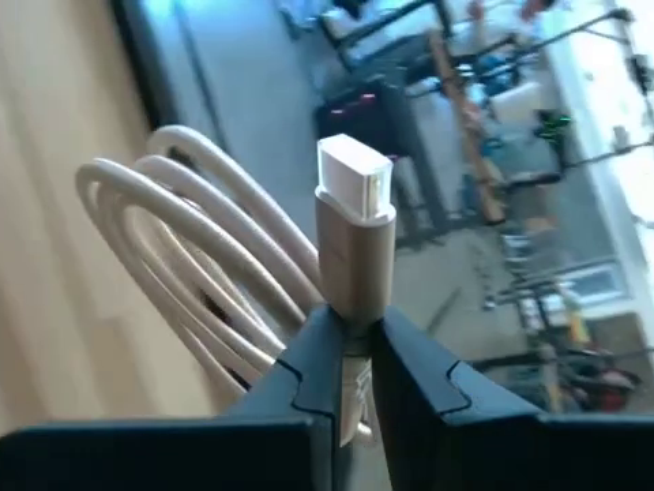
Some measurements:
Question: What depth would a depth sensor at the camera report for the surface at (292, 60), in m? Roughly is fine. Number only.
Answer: 2.9

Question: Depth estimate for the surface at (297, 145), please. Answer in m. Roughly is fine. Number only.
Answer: 2.6

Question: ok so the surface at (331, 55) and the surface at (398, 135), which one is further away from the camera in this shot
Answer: surface at (331, 55)

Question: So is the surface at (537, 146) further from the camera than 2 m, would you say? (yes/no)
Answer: Yes.

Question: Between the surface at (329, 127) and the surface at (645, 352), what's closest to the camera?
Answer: surface at (329, 127)

